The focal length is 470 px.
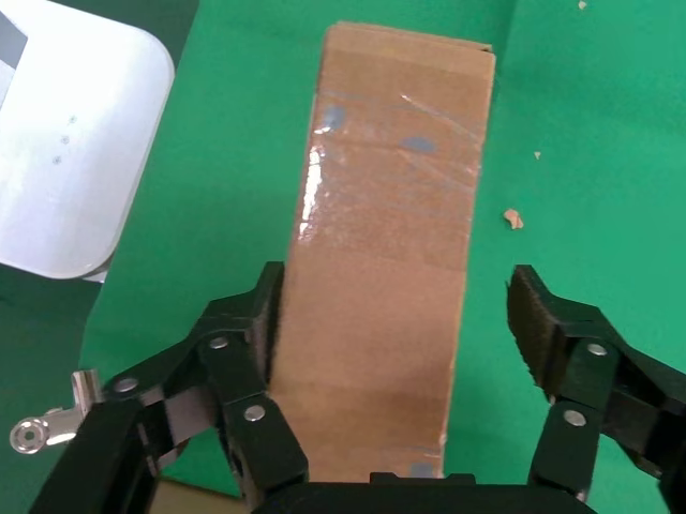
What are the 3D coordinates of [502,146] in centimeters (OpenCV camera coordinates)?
(13.8, -9.6, 39.6)

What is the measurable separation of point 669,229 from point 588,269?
77 mm

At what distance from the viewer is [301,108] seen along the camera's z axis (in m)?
0.408

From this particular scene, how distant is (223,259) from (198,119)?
127 millimetres

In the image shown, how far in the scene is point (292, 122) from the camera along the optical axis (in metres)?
0.409

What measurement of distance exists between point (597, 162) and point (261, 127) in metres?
0.291

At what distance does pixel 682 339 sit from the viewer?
0.360m

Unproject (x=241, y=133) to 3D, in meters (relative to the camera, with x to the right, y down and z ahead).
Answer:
(-0.087, -0.107, 0.412)

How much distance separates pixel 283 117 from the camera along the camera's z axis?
0.411 metres

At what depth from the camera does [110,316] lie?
0.401m

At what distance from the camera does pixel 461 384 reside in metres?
0.372

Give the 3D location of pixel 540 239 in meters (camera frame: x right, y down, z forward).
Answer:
(0.166, -0.015, 0.381)

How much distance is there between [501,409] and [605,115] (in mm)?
268

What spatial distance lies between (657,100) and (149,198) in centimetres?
44.9

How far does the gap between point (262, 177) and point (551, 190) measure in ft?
0.809

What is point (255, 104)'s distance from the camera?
0.414 metres

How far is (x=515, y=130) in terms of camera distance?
0.397 meters

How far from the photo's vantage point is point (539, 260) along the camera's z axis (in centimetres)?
37.8
